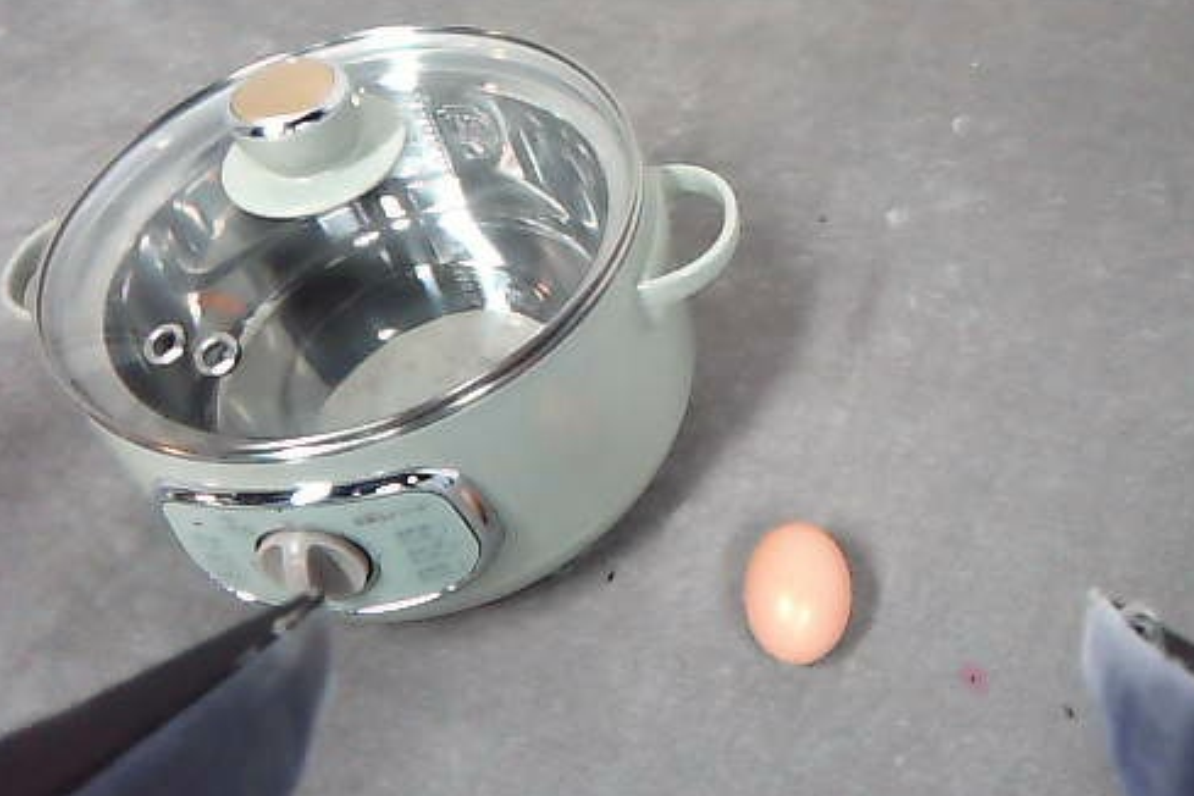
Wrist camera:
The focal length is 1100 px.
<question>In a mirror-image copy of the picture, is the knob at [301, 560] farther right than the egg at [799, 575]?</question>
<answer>Yes</answer>
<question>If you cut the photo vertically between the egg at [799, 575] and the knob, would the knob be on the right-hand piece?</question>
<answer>No</answer>
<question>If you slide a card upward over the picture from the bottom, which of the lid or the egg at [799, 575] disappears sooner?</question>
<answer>The egg</answer>
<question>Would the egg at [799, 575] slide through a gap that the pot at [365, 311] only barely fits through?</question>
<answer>Yes</answer>
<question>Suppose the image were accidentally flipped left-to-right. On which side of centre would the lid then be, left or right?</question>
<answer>Right</answer>
